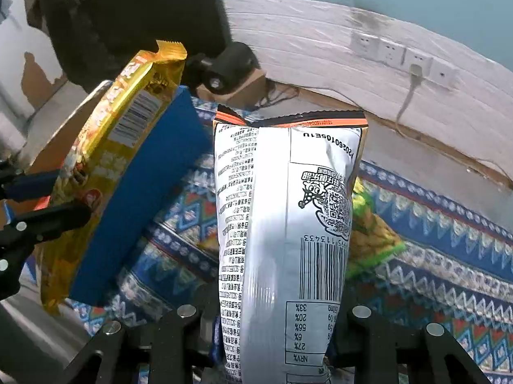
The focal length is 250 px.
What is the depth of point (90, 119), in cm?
11.3
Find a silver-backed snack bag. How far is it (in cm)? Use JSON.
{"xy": [284, 247], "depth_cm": 7.5}
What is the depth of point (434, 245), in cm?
26.1
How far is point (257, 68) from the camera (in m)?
0.92
